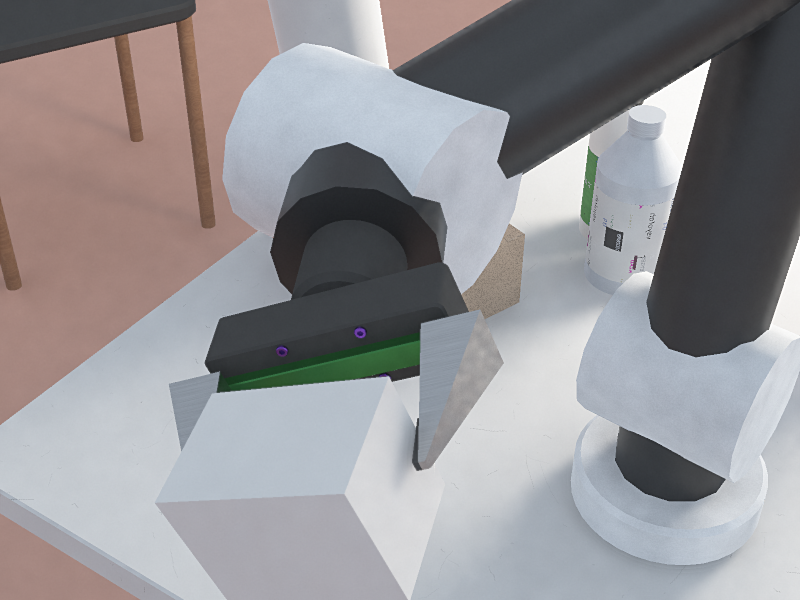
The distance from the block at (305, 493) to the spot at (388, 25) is 270 cm.
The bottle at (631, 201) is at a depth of 95 cm.
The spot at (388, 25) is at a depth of 296 cm.
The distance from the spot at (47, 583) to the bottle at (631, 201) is 103 cm.
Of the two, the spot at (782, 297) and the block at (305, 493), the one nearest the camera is the block at (305, 493).
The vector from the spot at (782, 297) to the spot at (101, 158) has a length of 176 cm.
